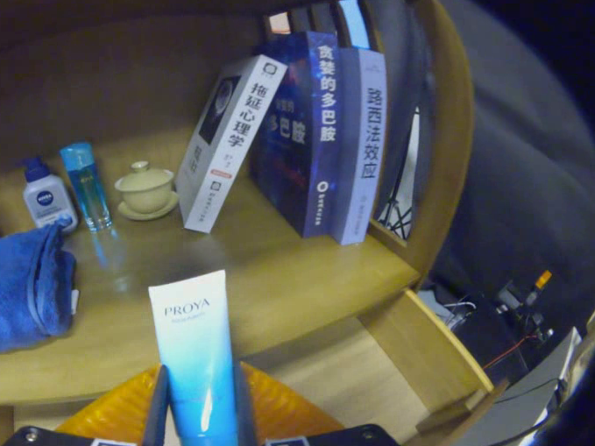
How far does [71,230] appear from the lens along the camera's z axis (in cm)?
31.4

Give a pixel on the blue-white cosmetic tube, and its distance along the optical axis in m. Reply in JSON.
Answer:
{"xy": [197, 363], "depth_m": 0.117}

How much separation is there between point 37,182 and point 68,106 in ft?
0.474

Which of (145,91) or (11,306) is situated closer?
(11,306)

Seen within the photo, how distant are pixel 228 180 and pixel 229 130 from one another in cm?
6.6

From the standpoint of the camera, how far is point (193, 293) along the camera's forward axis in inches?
5.28

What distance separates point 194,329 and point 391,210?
118.0 cm

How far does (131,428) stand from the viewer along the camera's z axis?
0.059 meters

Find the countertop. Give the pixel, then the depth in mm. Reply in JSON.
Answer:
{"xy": [267, 284], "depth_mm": 268}

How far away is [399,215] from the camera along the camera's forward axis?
1.197m

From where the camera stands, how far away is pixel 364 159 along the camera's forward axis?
28.7cm

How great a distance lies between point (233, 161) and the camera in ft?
1.010

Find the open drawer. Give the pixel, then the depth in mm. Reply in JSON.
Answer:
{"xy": [337, 371], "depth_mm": 301}

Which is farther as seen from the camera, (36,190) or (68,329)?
(36,190)

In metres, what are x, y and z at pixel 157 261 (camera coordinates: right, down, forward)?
(-0.150, 0.047, 0.281)

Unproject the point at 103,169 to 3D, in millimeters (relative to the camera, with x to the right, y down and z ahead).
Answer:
(-288, -107, 366)

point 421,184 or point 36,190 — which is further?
point 421,184

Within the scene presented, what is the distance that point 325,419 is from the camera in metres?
0.080

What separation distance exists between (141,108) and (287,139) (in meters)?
0.234

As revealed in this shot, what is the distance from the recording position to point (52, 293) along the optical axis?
16.1 centimetres
